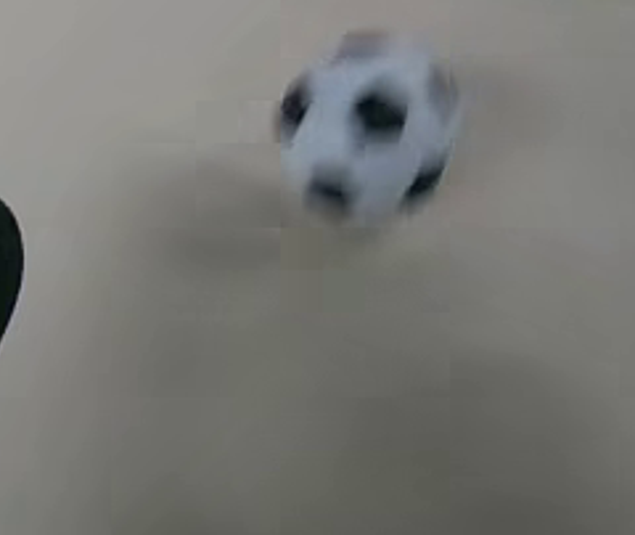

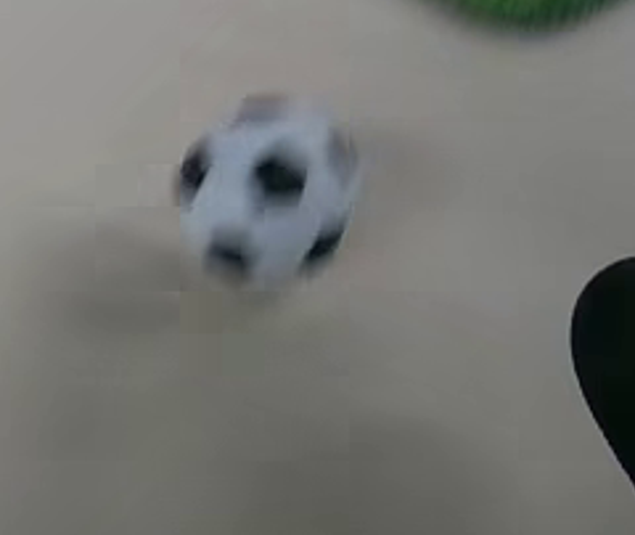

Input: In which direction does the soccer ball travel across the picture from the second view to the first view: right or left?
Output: Right.
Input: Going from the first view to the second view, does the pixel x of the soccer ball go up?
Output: No.
